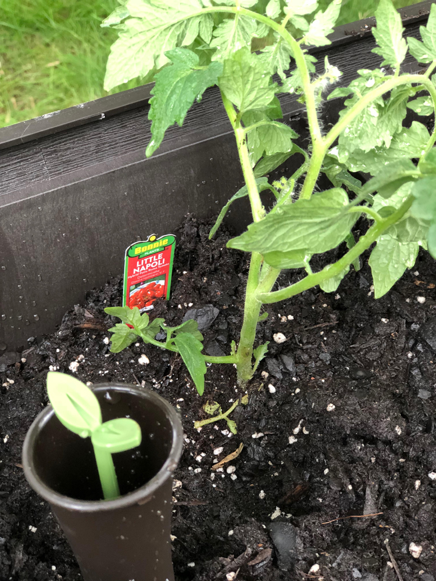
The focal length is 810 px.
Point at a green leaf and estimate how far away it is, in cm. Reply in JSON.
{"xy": [300, 226], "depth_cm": 55.9}
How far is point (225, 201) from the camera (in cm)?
92.9
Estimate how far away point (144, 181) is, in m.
0.859
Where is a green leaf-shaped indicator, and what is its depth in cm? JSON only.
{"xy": [73, 403], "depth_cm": 48.9}
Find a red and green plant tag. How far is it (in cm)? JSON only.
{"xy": [148, 271], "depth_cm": 86.0}
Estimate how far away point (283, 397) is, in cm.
82.5
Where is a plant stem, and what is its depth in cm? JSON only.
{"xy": [339, 263], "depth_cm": 61.2}
